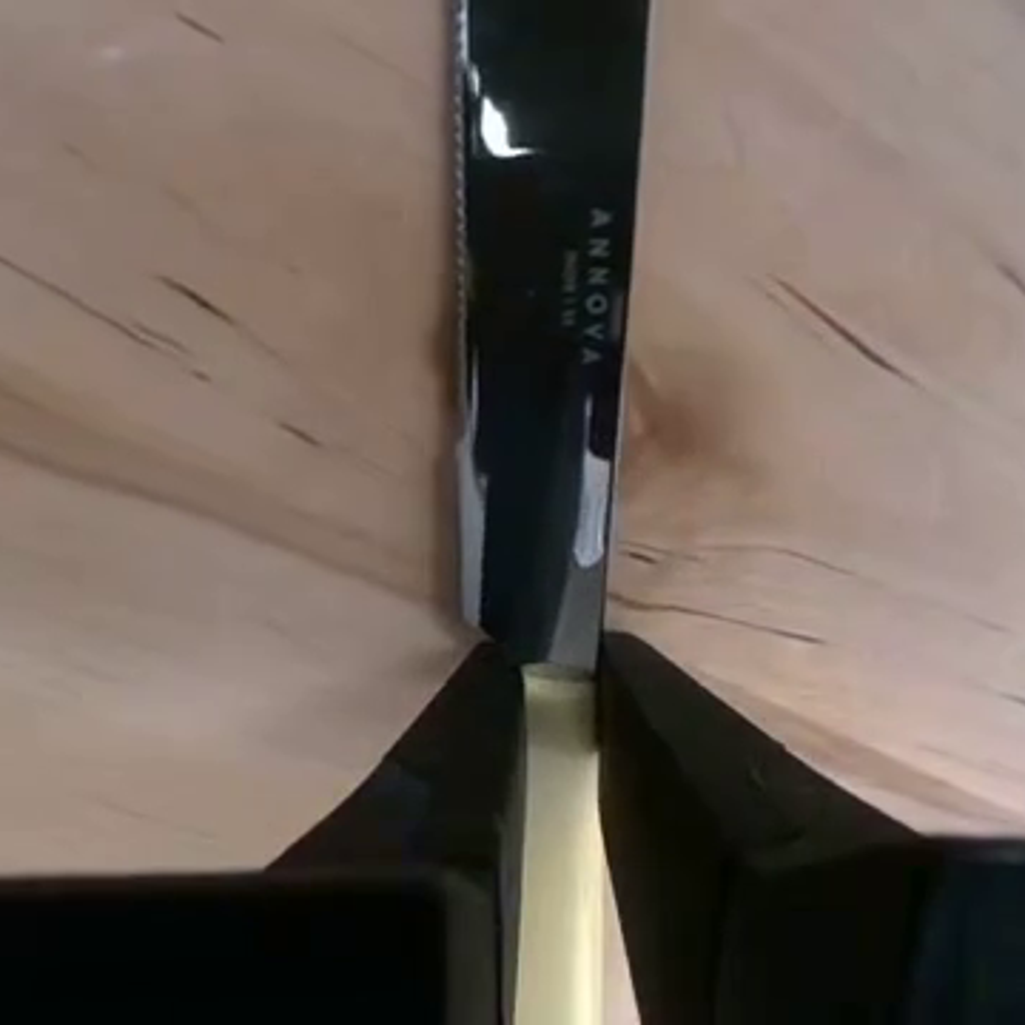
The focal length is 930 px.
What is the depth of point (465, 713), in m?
0.08
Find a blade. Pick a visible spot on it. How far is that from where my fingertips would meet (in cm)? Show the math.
Where the fingertips would meet: at (555, 672), depth: about 10.9 cm
Blade: at (539, 223), depth: about 6.8 cm
Ahead = object depth - fingertip depth = 6.8 - 10.9 = -4.1 cm
Right of the fingertips: about -0.5 cm
Down from the fingertips: about -4.0 cm
Total distance = sqrt(ahead^2 + right^2 + down^2) = sqrt((-4.1)^2 + (-0.5)^2 + (-4.0)^2) = 5.7 cm
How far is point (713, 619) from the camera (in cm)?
9.5
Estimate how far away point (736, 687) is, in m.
0.10
